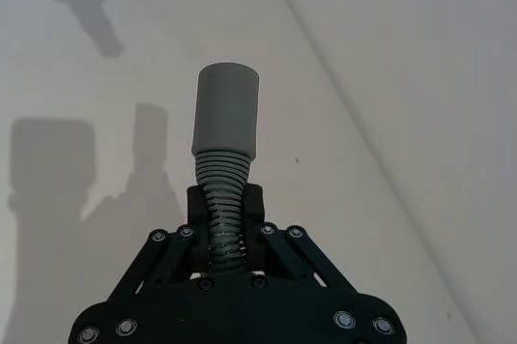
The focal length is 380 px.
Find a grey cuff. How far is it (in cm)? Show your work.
Pixel: (226, 110)
Edges: (224, 149), (231, 63)
Apparent size = √((231 - 224)² + (149 - 63)²) = 86 px
True size ≈ 4.0 cm
Depth = focal length × true size / apparent size = 380 × 4.0 / 86 = 17.7 cm
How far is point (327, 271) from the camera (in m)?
0.133
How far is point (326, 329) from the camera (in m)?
0.104
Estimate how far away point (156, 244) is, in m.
0.147
